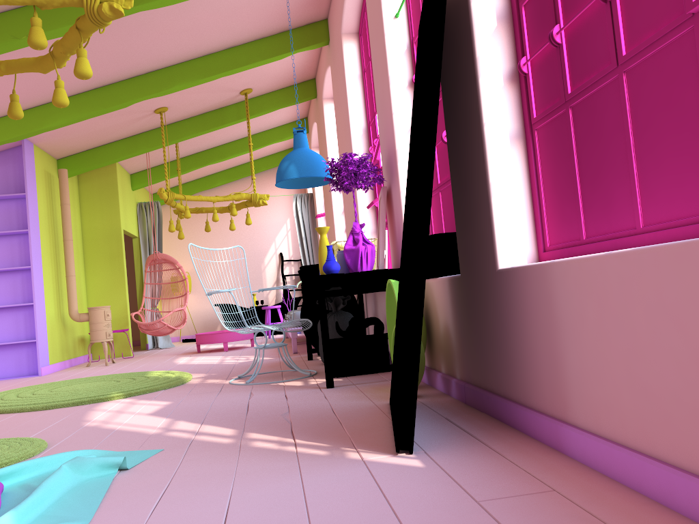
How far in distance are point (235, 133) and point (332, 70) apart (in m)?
3.87

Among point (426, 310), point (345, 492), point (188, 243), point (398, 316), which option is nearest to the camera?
point (345, 492)

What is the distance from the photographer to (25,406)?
4606mm

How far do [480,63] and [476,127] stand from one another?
0.29m

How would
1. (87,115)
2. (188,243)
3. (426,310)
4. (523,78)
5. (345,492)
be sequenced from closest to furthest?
1. (345,492)
2. (523,78)
3. (426,310)
4. (87,115)
5. (188,243)

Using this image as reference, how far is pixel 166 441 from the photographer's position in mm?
3072

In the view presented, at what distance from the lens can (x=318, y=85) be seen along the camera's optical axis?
30.4 feet

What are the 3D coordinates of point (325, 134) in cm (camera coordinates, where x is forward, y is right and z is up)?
(895, -36, 199)

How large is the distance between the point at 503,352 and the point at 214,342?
6.71m

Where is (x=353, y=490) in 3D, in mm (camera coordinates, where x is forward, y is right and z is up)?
(2019, 15, -738)

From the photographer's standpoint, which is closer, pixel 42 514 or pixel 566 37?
pixel 42 514

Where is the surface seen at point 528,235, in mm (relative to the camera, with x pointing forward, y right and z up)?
(2767, 816, 155)

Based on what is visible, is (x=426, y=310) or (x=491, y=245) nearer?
(x=491, y=245)

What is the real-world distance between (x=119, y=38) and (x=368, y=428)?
17.0 feet

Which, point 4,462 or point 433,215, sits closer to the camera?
point 4,462

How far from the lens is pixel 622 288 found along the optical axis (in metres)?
1.78

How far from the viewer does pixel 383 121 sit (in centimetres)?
487

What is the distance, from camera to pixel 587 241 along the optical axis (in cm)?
236

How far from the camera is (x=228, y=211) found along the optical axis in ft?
31.3

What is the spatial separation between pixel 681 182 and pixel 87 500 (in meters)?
2.26

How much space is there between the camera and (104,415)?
13.3ft

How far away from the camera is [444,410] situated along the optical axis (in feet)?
10.4

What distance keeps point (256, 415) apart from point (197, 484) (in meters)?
1.30
